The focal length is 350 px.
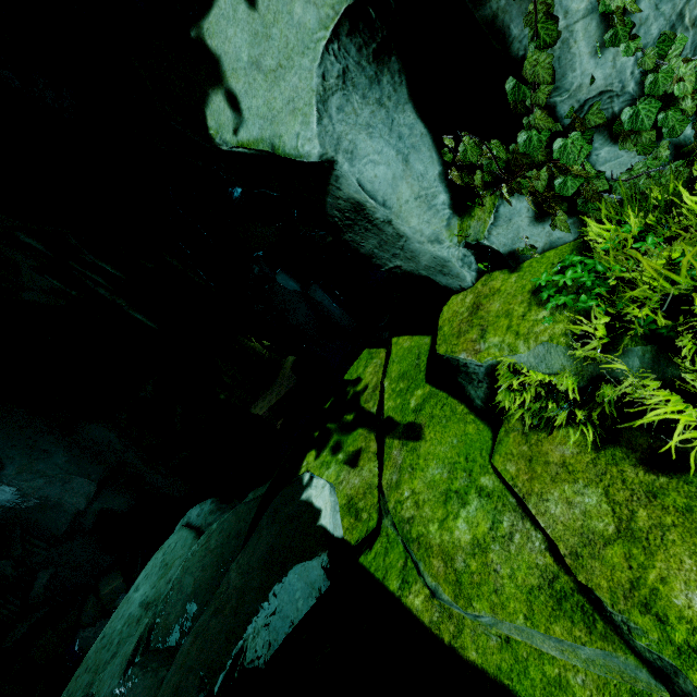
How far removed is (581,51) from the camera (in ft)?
6.63

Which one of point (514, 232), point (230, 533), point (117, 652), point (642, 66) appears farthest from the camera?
point (117, 652)

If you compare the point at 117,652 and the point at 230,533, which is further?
the point at 117,652

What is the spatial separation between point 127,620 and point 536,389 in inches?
425

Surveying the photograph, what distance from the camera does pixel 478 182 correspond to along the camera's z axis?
113 inches

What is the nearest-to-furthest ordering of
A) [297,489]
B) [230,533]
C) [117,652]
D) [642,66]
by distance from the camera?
1. [642,66]
2. [297,489]
3. [230,533]
4. [117,652]

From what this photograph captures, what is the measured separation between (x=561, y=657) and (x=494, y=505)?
96cm

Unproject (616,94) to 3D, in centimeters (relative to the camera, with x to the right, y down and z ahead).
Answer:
(166, -157, 215)

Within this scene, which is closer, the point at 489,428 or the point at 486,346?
the point at 486,346

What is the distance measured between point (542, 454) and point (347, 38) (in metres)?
3.34

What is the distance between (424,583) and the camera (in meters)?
3.06

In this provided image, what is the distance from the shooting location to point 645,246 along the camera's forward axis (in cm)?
211

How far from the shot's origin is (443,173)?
316 cm

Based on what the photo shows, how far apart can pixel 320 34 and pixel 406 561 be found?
4388mm

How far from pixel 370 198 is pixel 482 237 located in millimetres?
1057

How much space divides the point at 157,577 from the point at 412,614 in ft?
28.9

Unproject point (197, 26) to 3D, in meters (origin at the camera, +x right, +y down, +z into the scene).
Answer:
(-1.19, -2.54, 2.75)

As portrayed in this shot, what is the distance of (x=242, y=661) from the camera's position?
4.23 m

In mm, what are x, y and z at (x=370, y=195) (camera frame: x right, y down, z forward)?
(199, -1364, 3107)

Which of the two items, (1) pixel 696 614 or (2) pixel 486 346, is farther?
(2) pixel 486 346

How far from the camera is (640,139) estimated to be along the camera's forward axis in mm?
2305

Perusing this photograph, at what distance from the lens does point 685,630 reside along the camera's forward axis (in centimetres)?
160

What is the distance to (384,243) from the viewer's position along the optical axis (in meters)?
3.57
